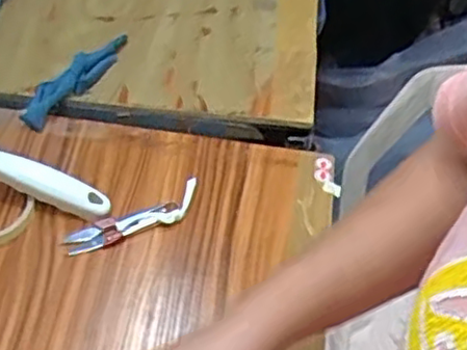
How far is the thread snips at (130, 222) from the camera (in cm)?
59.1
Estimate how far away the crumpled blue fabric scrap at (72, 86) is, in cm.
69.2
